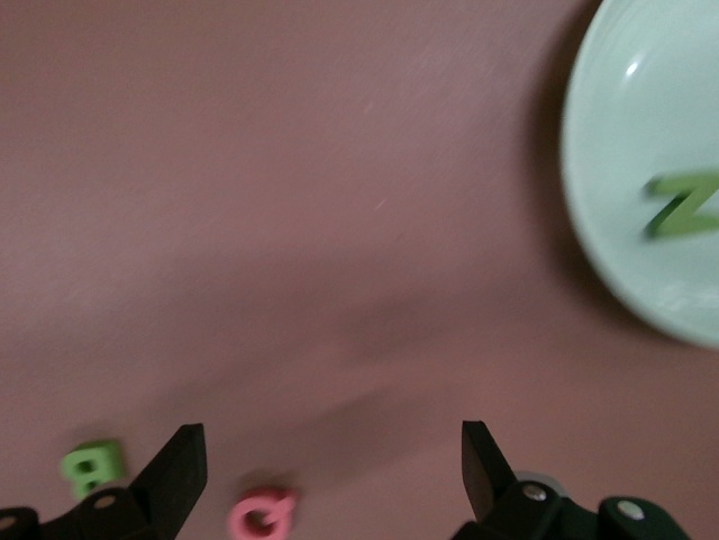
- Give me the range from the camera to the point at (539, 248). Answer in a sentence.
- The depth is 21.6 centimetres.
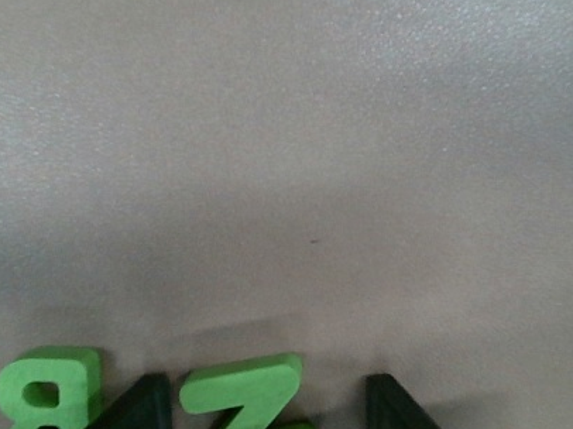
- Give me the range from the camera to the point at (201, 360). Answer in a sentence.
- The depth is 15.1 centimetres.
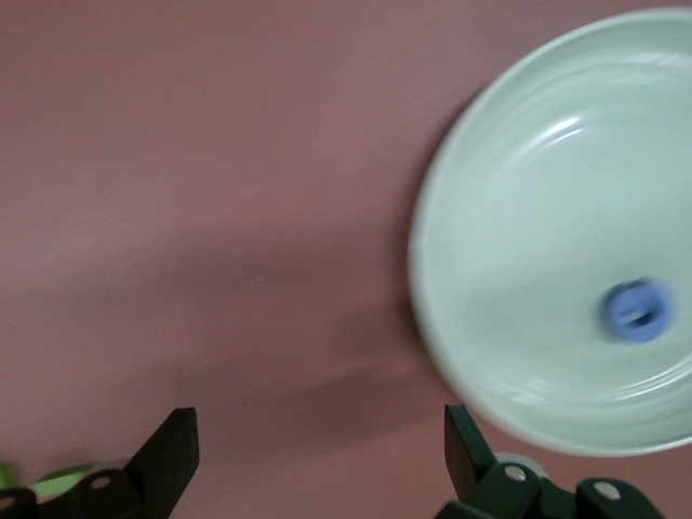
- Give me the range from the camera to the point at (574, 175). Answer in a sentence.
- The depth is 19.9 centimetres.
